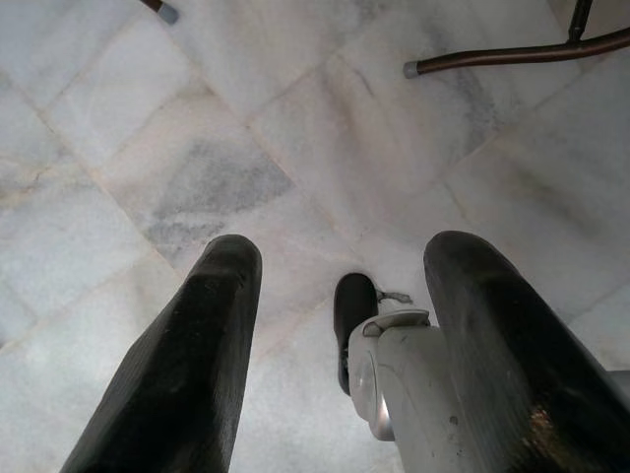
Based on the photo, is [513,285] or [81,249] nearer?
[513,285]

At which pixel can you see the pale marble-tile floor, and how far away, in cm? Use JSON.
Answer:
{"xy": [198, 148], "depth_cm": 67.9}

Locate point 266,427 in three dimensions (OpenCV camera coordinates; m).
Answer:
(-0.080, 0.310, 0.658)

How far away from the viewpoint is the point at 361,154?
0.67 metres

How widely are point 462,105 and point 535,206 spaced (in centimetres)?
20.4

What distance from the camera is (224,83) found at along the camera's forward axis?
0.68 metres

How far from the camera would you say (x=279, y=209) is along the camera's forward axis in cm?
67.1

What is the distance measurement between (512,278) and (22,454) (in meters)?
0.88

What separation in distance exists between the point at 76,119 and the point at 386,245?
0.56 m

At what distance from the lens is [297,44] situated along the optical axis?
0.68 meters

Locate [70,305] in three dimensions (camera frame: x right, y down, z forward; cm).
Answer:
(-41.1, 11.9, 68.4)

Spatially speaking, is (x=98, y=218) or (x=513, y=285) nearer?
(x=513, y=285)

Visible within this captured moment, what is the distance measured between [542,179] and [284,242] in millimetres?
435

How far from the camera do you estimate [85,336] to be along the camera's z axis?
26.88 inches

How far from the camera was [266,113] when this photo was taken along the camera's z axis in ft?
2.23

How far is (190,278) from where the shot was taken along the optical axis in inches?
2.98

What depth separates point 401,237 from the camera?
2.175 feet
